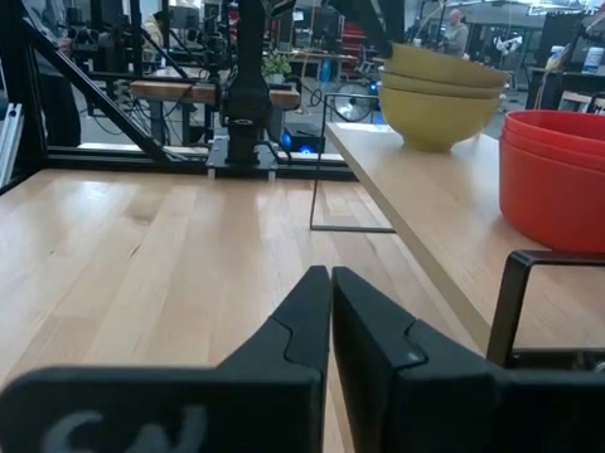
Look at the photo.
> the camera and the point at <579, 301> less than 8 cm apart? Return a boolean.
False
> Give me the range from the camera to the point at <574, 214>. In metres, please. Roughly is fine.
0.20
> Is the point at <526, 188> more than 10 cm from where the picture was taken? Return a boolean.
True
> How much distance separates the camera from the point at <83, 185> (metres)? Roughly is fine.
0.64
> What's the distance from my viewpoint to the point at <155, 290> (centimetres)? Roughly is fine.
40
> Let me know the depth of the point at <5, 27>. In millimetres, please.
590
